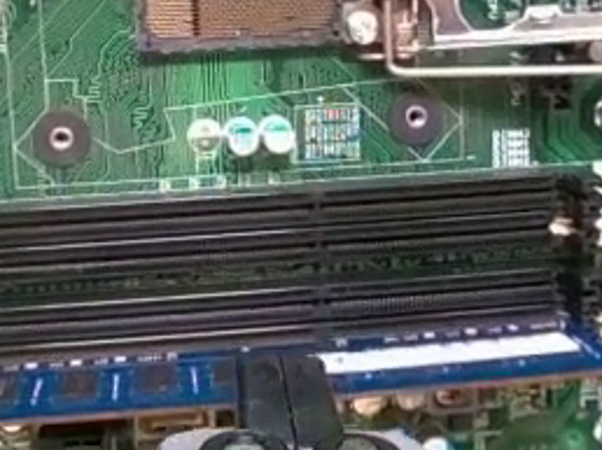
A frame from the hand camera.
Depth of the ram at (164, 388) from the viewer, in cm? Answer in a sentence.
The ram at (164, 388) lies at roughly 18.0 centimeters from the camera.
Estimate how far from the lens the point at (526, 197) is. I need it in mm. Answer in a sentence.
The camera sees the point at (526, 197) at a depth of 202 millimeters.
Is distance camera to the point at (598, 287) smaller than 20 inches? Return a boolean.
true
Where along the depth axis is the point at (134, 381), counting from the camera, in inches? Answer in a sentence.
The estimated depth of the point at (134, 381) from the camera is 7.2 inches.
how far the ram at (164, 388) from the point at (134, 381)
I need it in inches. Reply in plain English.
Straight-line distance, the ram at (164, 388) to the point at (134, 381): 0.3 inches.
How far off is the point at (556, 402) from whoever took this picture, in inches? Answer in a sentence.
In camera coordinates, the point at (556, 402) has a depth of 8.6 inches.
